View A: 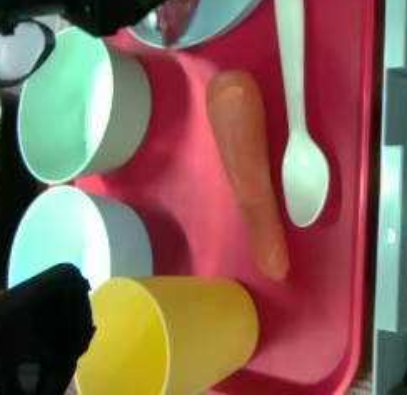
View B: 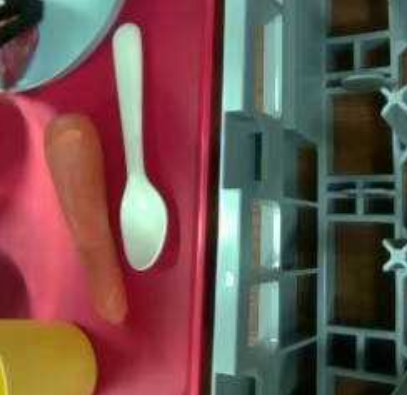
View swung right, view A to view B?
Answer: yes
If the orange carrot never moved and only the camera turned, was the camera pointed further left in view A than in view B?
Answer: yes
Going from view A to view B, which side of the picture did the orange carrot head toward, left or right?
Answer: left
